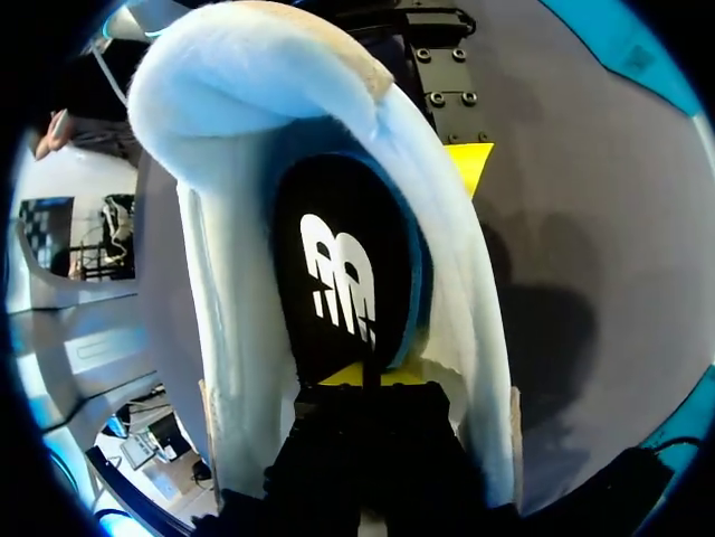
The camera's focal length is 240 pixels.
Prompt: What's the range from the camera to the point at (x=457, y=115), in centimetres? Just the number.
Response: 6.3

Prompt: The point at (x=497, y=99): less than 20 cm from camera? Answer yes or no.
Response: yes

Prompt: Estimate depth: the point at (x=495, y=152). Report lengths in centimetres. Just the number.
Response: 10.7

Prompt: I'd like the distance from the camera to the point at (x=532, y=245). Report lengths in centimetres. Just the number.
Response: 10.7

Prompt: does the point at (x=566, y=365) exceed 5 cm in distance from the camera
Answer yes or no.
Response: yes

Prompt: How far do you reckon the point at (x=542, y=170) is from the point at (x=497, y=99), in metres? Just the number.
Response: 0.053

